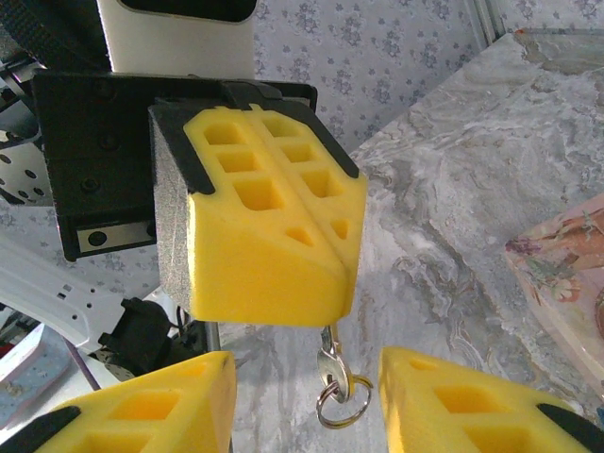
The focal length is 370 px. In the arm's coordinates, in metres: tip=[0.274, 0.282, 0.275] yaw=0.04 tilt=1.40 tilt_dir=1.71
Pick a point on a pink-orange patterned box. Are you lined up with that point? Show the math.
Pink-orange patterned box: pixel (566, 264)
Spot straight below the gripper: (307, 366)
Gap right in the picture ≈ 0.108 m
Gap up in the picture ≈ 0.128 m
Picture right, in the arm's axes = (cos(yaw), sin(yaw)) = (cos(0.04), sin(0.04)) = (0.999, 0.040)
Picture up, in the arm's axes = (-sin(yaw), cos(yaw)) = (-0.040, 0.999)
Move = gap right * picture right + gap up * picture up = 0.108 * (0.999, 0.040) + 0.128 * (-0.040, 0.999) = (0.103, 0.132) m
Goal = tip + move = (0.274, 0.282) + (0.103, 0.132) = (0.377, 0.414) m
Length of the move = sqrt(0.103^2 + 0.132^2) = 0.167 m
Lined up (within 0.02 m)? 0.167 >= 0.02, so no
